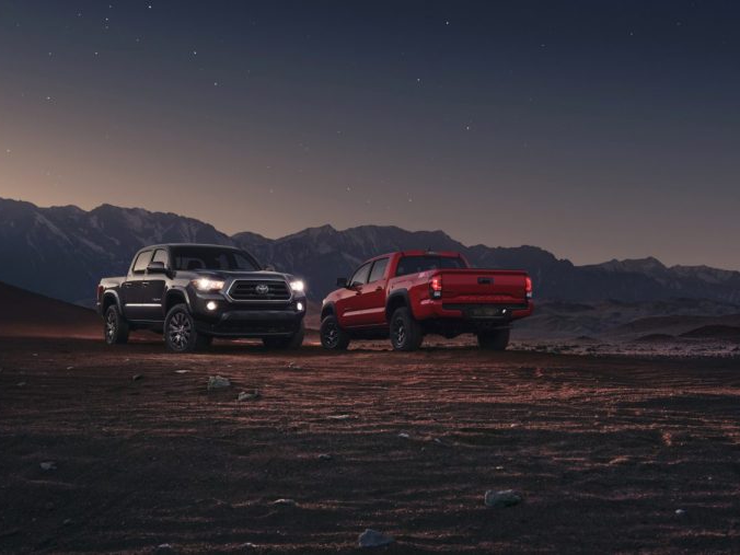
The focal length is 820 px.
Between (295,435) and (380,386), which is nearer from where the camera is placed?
(295,435)

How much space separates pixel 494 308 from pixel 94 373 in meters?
7.69

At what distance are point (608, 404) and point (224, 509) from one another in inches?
223

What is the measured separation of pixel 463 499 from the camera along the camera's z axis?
5466 millimetres

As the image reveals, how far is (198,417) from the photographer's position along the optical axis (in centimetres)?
813

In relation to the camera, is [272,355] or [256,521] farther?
[272,355]

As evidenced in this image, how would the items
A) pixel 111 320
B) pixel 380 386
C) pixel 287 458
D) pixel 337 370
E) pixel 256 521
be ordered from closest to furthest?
pixel 256 521
pixel 287 458
pixel 380 386
pixel 337 370
pixel 111 320

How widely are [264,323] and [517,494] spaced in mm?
12467

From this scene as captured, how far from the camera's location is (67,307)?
134 feet

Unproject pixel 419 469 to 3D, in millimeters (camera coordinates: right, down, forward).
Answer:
(370, 1432, 6176)

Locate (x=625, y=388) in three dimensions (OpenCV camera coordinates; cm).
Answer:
(346, 150, 1138)

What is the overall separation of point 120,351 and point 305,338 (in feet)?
51.3

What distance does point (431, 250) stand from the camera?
1781cm

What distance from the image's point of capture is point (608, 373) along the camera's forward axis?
13468 mm

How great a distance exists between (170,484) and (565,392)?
20.9 ft

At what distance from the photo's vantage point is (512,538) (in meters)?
4.78

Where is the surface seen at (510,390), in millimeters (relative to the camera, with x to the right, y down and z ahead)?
(1838, 1479, 10905)

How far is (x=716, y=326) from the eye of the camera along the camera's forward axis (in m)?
42.8

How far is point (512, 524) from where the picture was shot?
499 centimetres

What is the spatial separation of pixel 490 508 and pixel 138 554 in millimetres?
2203

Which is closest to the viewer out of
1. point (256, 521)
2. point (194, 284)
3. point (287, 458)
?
point (256, 521)

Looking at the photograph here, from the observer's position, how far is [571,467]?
6285 mm

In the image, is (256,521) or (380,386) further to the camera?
(380,386)
